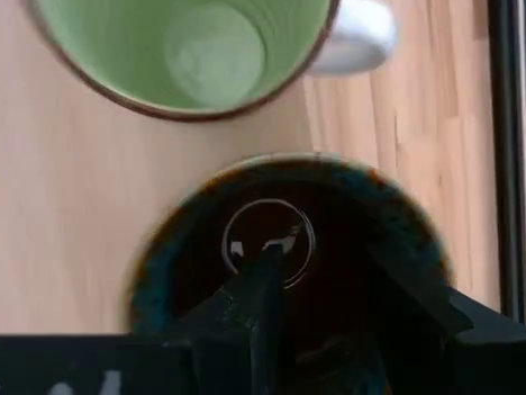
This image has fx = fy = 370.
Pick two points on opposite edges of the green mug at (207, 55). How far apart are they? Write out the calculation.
Actual size ≈ 11.2 cm
Edge pixels: (60, 55), (389, 55)
Size in pixels = 389 - 60 = 329 px
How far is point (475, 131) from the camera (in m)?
0.388
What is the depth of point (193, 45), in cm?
19.9
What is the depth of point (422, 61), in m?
0.371
